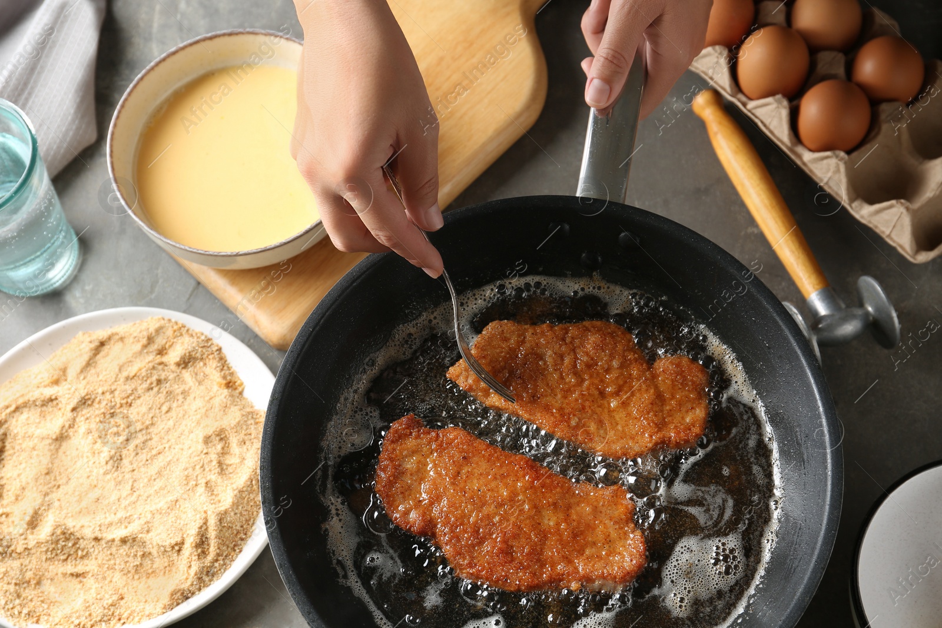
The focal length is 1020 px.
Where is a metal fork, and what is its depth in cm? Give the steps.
Location: (456, 311)
Edges: (386, 164), (511, 401)
Size in the image = √((511 − 386)² + (401 − 164)²) = 268 px
Actual size ≈ 13.7 cm
Distance from the camera = focal length × actual size ÷ size in the image = 1020 × 13.7 ÷ 268 = 52.1 cm
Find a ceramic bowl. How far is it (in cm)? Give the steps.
Location: (156, 96)
Edges: (191, 260), (196, 37)
Size in the image = √((196 − 191)² + (260 − 37)²) = 223 px
Actual size ≈ 12.6 cm
Distance from the camera = focal length × actual size ÷ size in the image = 1020 × 12.6 ÷ 223 = 57.6 cm
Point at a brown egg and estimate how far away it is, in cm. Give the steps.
Location: (772, 63)
Edges: (742, 91), (800, 36)
Size in the image = √((800 − 742)² + (91 − 36)²) = 80 px
Actual size ≈ 4.5 cm
Distance from the camera = focal length × actual size ÷ size in the image = 1020 × 4.5 ÷ 80 = 57.4 cm
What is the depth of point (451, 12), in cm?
61.3
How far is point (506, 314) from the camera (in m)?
0.559
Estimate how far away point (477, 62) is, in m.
0.608
